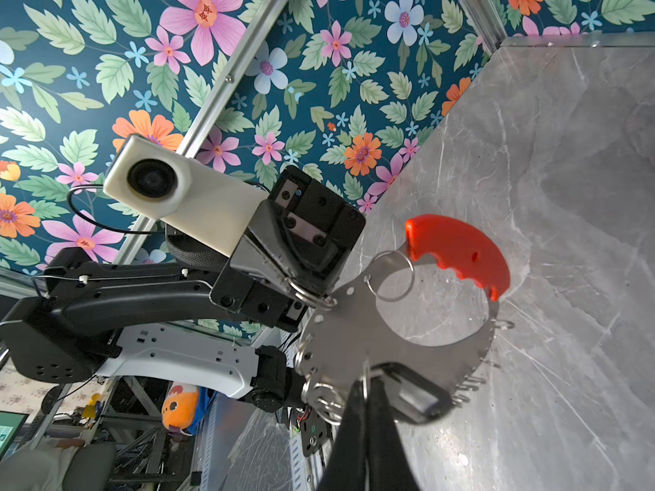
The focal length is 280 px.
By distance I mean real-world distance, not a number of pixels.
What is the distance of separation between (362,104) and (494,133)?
0.30m

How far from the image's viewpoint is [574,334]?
0.867 feet

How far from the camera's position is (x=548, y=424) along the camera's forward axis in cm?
25.8

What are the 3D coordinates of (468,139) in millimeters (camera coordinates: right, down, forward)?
(279, -197, 505)

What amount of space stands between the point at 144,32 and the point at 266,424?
0.75 meters

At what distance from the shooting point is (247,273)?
0.575ft

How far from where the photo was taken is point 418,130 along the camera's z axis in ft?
2.23

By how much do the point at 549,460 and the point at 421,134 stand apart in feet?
2.12

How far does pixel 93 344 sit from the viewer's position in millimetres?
367

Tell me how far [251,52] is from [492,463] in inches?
26.91

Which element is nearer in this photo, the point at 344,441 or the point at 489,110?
the point at 344,441

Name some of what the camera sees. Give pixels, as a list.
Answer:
- keys [415,395]

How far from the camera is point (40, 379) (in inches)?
13.63

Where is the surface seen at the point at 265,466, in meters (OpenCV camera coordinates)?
(-0.119, 0.419, 0.594)

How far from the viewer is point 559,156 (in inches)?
13.73

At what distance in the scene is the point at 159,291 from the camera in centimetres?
31.6

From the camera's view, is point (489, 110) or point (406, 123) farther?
point (406, 123)

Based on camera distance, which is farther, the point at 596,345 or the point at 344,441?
the point at 596,345
